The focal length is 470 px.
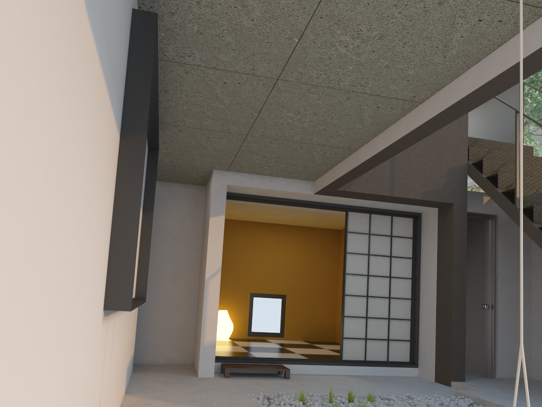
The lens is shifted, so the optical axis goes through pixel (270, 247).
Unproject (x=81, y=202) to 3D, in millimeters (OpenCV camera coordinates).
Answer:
(-488, -116, 1205)

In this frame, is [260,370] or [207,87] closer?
[207,87]

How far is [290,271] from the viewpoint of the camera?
840 cm

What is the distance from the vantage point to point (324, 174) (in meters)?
4.94

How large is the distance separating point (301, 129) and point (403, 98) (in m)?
0.89

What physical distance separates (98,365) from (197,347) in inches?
131

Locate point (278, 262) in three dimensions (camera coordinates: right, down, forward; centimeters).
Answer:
(14, 27, 837)

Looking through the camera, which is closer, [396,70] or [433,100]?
[396,70]

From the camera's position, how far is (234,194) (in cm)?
543

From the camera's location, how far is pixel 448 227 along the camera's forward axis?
5.38 meters

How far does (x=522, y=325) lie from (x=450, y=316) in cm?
406

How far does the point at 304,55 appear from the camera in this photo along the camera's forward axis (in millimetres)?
2592

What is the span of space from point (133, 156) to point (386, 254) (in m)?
4.49

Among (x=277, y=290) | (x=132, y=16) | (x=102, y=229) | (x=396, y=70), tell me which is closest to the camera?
(x=102, y=229)

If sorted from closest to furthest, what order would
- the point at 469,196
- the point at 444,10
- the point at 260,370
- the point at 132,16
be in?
the point at 132,16 < the point at 444,10 < the point at 260,370 < the point at 469,196

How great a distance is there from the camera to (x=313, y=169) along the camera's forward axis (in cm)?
482

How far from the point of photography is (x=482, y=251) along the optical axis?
5.83 m

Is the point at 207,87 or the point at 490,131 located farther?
the point at 490,131

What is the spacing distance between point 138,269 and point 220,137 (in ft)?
4.29

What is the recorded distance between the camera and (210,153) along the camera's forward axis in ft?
14.6

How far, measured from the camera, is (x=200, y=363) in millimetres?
4810

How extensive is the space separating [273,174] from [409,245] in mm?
2121

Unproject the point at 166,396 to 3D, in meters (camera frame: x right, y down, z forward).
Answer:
(-0.85, 1.22, 3.83)
